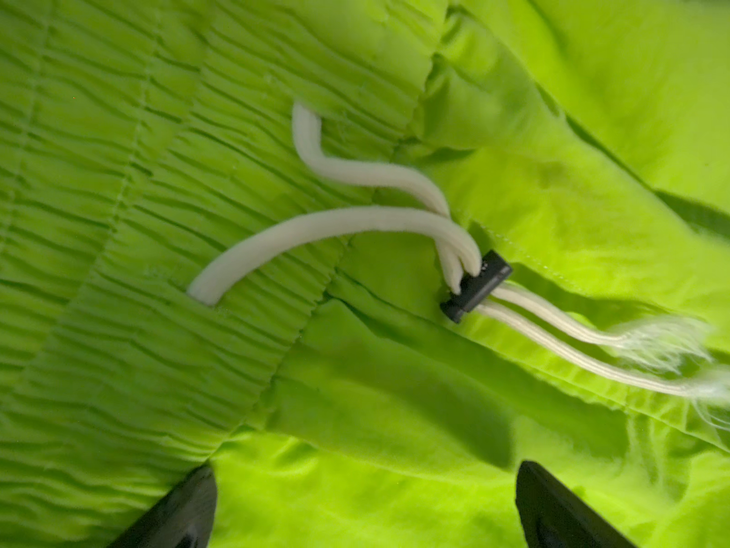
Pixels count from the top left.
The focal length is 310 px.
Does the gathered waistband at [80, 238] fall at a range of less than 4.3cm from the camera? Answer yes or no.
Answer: No.
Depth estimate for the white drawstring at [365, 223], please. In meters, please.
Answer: Roughly 0.083m from the viewpoint.
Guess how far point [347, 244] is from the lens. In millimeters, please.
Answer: Depth: 93mm.
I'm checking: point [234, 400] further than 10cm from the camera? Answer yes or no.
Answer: No.
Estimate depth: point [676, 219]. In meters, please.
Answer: I'd estimate 0.118m.
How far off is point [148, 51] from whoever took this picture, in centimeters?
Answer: Close to 7.4cm.
